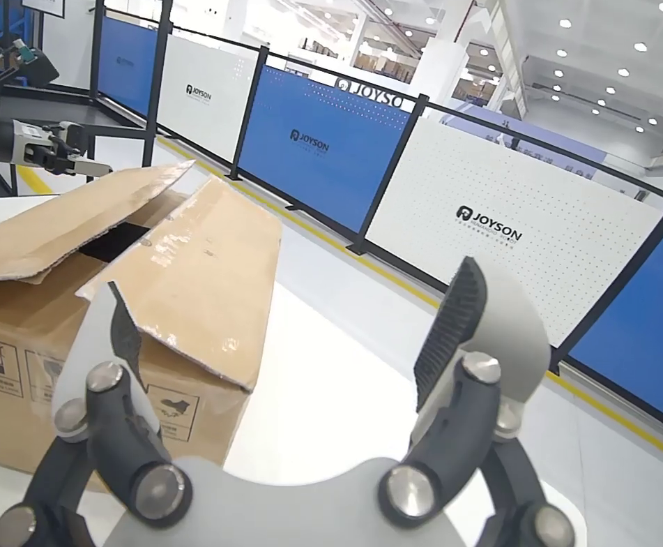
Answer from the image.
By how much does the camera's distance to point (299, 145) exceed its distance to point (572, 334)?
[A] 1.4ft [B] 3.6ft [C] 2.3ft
[C]
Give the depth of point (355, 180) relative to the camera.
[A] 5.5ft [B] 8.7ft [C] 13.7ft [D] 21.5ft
[B]
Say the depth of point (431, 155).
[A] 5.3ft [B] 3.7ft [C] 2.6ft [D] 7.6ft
[D]
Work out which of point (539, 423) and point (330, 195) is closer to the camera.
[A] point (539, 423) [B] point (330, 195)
[A]
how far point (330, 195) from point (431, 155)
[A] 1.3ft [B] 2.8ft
[B]
